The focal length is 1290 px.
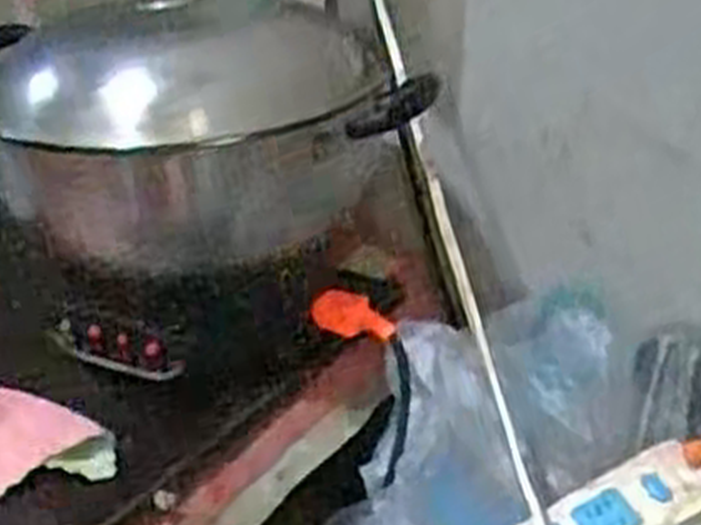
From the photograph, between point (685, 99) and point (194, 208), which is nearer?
point (194, 208)

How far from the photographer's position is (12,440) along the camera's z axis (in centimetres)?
88.6

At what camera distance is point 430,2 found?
1.109 m

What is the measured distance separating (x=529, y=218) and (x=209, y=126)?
13.79 inches

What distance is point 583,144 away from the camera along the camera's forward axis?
1120 mm

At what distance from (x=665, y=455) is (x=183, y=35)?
44.0 cm

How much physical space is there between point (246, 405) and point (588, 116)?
0.378m

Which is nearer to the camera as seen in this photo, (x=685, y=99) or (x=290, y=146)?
(x=290, y=146)

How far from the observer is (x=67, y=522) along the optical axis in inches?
34.75

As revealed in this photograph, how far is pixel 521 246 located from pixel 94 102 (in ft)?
1.381

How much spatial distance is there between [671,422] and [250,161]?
1.088 feet

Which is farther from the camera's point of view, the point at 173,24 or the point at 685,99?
the point at 685,99

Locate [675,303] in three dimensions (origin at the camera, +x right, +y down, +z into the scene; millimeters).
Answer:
(265, 35, 1107)

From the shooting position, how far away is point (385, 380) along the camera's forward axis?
101.4 centimetres

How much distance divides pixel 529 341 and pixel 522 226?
200 mm

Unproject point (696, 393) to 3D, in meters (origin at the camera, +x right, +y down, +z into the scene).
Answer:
(0.224, 0.086, 0.874)

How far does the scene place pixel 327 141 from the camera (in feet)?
3.023

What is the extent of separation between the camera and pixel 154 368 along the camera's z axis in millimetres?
1006

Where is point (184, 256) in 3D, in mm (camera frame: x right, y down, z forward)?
(-124, -4, 962)

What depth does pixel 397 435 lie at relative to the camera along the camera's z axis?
100.2 cm

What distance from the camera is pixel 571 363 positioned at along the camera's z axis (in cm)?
92.7
